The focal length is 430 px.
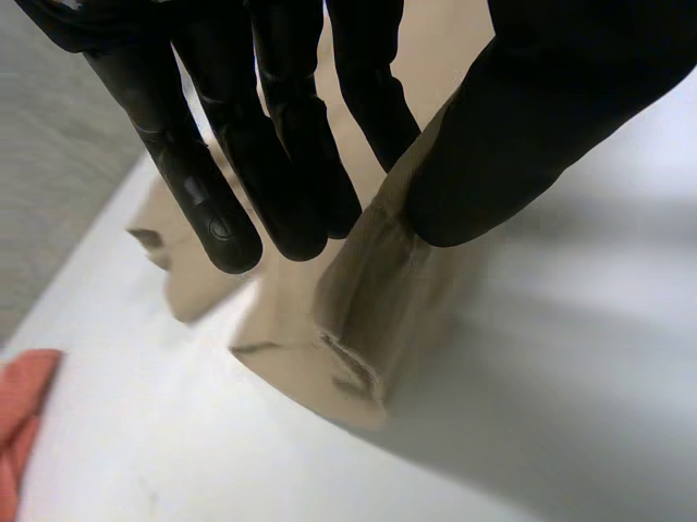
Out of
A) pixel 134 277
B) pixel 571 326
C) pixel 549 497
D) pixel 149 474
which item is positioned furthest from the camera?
pixel 134 277

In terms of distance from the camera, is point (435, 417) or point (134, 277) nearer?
point (435, 417)

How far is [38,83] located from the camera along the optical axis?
67.5cm

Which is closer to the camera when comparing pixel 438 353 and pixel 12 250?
pixel 438 353

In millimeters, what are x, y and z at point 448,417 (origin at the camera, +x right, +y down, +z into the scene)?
(50, 78, 218)

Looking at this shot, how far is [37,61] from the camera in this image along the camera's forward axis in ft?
2.193

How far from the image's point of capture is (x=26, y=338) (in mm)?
652

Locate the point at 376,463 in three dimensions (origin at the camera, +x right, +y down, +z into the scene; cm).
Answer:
(1.4, 10.5, 22.5)

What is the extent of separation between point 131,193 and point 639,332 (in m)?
0.736

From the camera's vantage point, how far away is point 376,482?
0.722 ft

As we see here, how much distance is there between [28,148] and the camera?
2.233 ft

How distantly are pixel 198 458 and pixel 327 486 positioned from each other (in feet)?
0.365

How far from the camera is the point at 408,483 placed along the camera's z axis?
211 millimetres

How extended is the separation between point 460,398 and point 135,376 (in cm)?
30.9

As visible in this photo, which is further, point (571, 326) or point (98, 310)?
point (98, 310)

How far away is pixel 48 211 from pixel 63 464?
494mm

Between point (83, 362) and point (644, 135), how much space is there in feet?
1.799

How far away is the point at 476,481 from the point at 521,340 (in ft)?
0.234

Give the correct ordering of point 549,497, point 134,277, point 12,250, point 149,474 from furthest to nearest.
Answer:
1. point 12,250
2. point 134,277
3. point 149,474
4. point 549,497

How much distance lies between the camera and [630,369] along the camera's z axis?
18.9cm

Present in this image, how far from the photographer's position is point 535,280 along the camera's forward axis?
0.230m

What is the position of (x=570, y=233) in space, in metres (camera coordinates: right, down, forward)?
(0.121, -0.017, 0.234)

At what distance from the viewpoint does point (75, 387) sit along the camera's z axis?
44.9 centimetres
